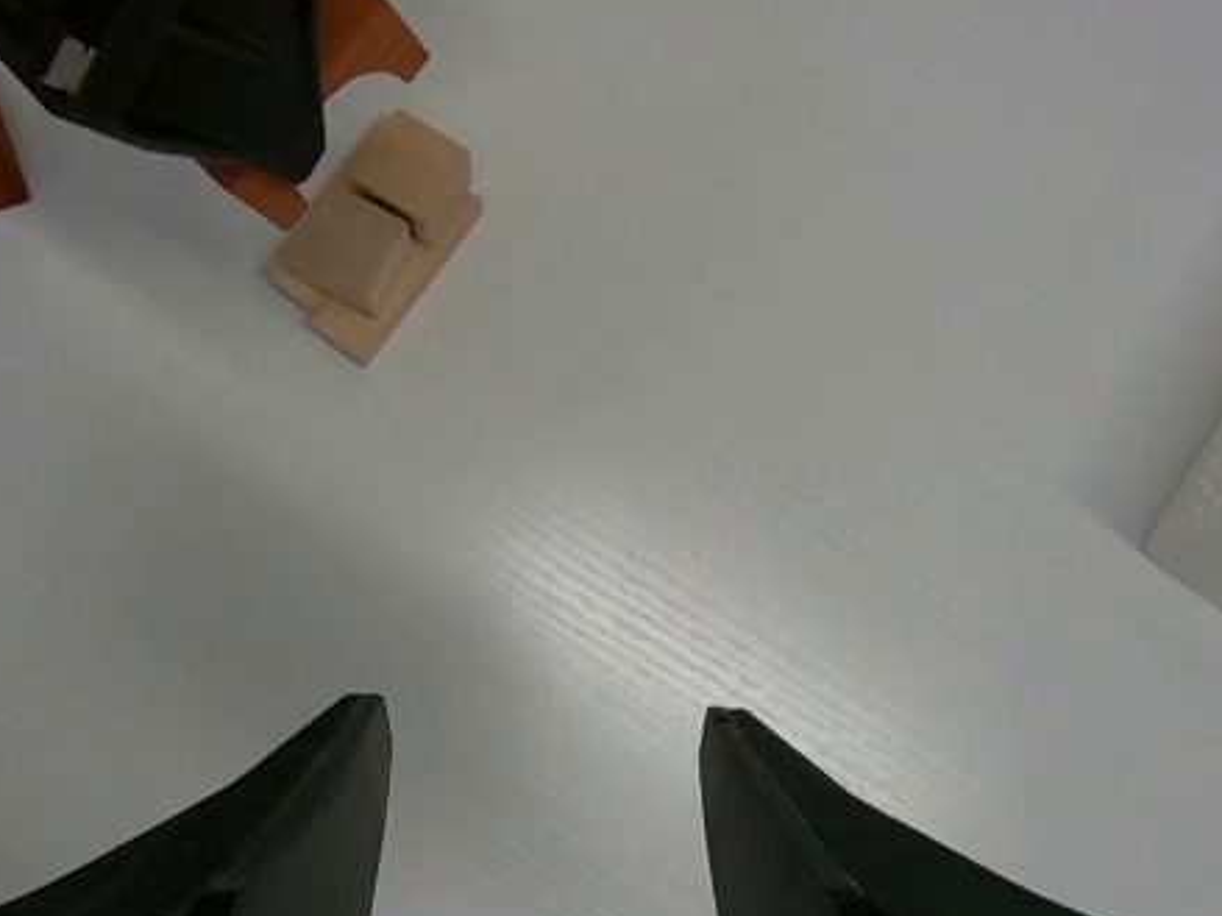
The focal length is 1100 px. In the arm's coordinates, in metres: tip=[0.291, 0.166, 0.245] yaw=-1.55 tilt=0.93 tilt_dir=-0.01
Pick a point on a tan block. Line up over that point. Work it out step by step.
Tan block: pixel (346, 246)
Where the gripper would land: (512, 673)
Offset right in the picture ≈ -0.057 m
Offset up in the picture ≈ 0.145 m
Picture right, in the arm's axes = (cos(yaw), sin(yaw)) = (cos(-1.55), sin(-1.55)) = (0.021, -1.000)
Picture up, in the arm's axes = (-sin(yaw), cos(yaw)) = (1.000, 0.021)
Move = offset right · picture right + offset up · picture up = -0.057 · (0.021, -1.000) + 0.145 · (1.000, 0.021) = (0.144, 0.060) m
New position = tip + move = (0.291, 0.166) + (0.144, 0.060) = (0.435, 0.226) m
Distance to move = √(0.144² + 0.060²) = 0.156 m
Lined up already (within 0.02 m)? 0.156 ≥ 0.02, so no
